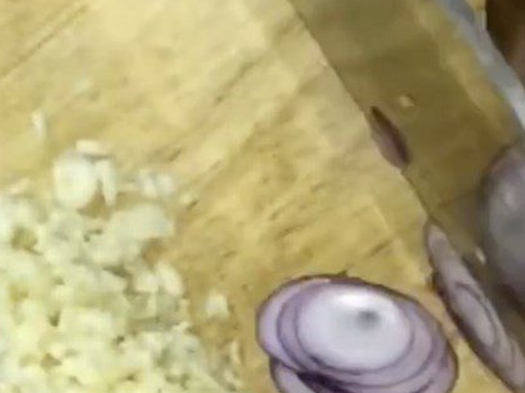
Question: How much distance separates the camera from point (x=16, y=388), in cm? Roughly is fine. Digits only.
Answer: 44

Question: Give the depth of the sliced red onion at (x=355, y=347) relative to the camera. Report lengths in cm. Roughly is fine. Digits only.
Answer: 45

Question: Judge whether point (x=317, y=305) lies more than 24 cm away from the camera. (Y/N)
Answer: Y

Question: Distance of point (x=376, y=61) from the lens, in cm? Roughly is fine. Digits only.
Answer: 45

